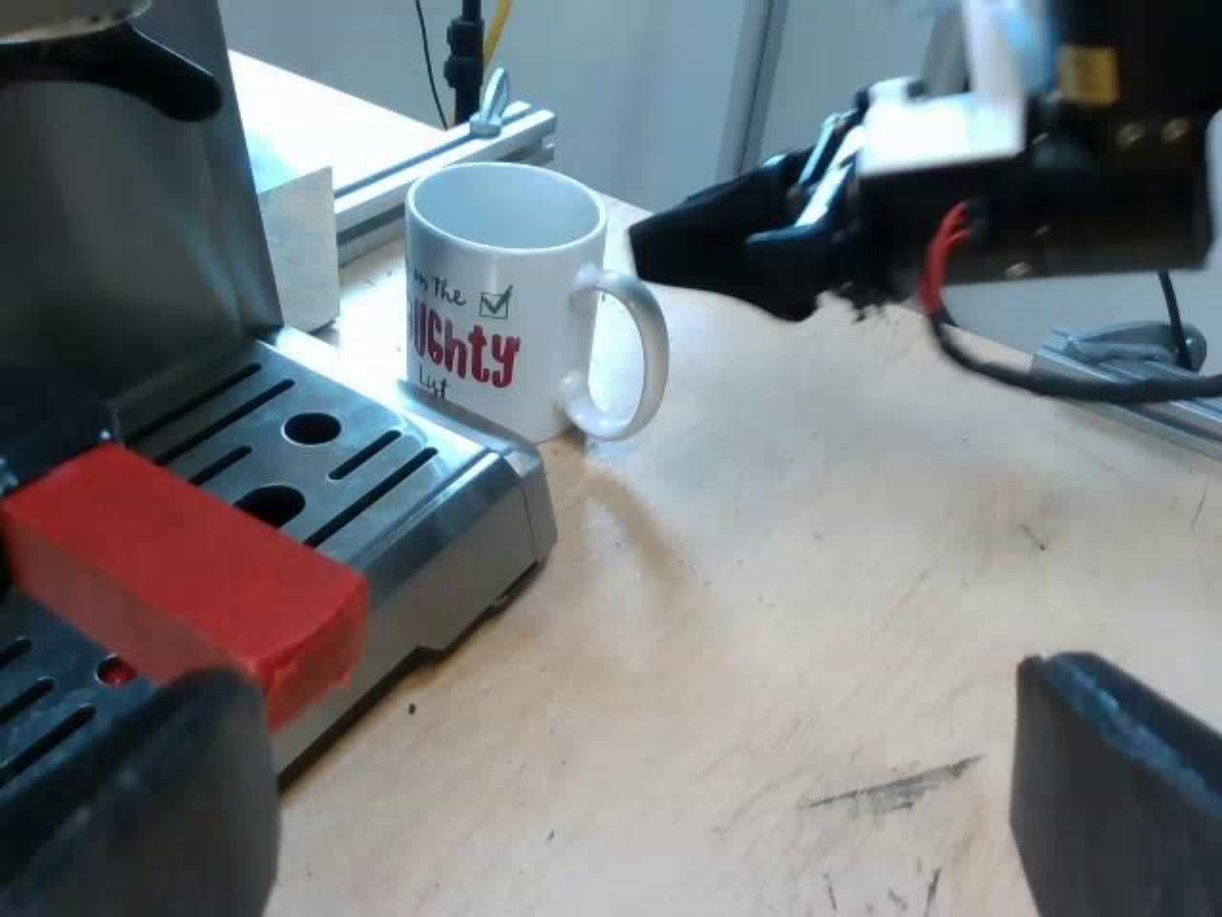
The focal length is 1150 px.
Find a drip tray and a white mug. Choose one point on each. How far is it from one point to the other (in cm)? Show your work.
Drip tray: pixel (426, 497), depth ~ 37.3 cm
White mug: pixel (516, 272), depth ~ 44.2 cm
Gap across the image ~ 8.8 cm
Depth gap = 44.2 - 37.3 = 6.9 cm
Distance = sqrt(gap across the image**2 + depth gap**2) = sqrt(8.8**2 + 6.9**2) = 11.2 cm
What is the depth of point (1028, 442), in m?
0.546
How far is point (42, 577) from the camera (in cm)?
15.3
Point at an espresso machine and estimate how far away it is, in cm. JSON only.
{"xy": [149, 348], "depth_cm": 39.7}
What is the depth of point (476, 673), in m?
0.394
